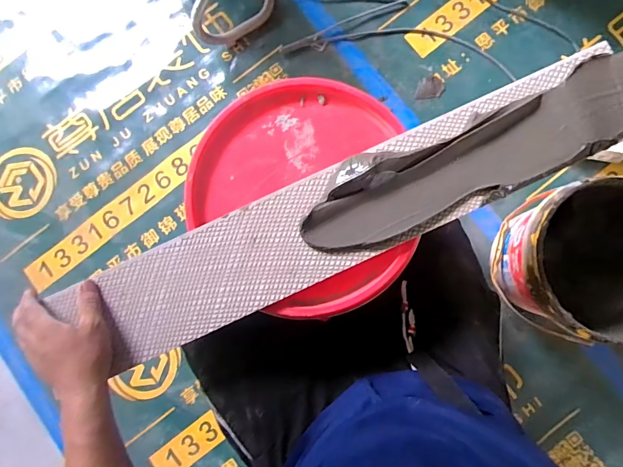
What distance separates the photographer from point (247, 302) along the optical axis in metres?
0.487

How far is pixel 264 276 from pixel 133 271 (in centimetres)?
16.6

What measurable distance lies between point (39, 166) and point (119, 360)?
66.3 centimetres

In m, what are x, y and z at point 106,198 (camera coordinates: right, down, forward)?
(-0.448, -0.077, 0.879)

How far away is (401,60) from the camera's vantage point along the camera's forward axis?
85.8 centimetres

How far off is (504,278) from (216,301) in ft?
1.764

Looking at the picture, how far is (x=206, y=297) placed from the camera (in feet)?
1.611

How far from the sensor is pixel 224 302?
1.604 ft

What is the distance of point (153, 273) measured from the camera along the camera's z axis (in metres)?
0.499

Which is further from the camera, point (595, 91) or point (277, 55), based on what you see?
point (277, 55)

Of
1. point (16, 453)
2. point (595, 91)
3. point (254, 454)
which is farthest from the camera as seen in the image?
point (16, 453)

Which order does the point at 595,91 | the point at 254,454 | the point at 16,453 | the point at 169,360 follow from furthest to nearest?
the point at 16,453 → the point at 169,360 → the point at 254,454 → the point at 595,91

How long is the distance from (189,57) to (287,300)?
687mm

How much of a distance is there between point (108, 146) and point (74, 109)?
123 mm

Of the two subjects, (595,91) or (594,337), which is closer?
(595,91)

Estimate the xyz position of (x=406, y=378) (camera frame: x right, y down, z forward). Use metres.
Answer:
(0.128, 0.195, 0.527)

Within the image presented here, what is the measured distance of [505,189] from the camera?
0.469 m

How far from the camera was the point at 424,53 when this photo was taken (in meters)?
0.858

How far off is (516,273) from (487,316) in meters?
0.146

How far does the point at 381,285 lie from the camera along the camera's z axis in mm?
496

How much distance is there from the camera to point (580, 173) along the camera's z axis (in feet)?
2.602

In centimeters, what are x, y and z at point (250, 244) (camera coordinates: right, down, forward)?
(-7.5, 1.3, 49.2)

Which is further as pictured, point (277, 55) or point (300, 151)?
point (277, 55)
